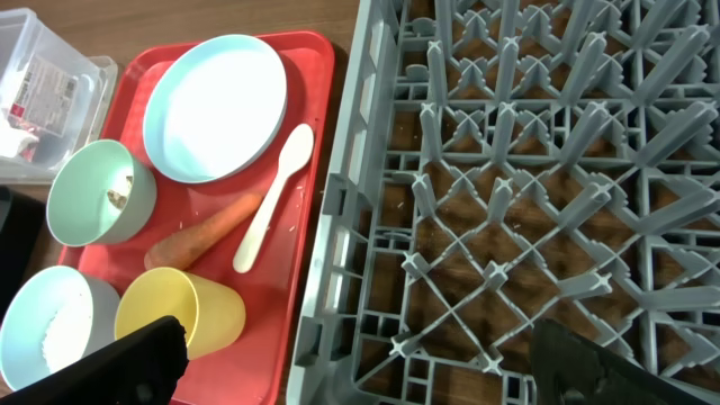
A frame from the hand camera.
- lens-to-red tray located at column 233, row 376 distance: 327 mm
- gripper advance to level with the yellow cup located at column 169, row 291: 171 mm
- camera depth of the white spoon located at column 296, row 152: 366 mm
- lateral and vertical TCP move to the red tray located at column 233, row 376: 112 mm to the left and 208 mm down
- L/R offset from the fingertips to the orange carrot located at column 183, row 246: 167 mm to the left
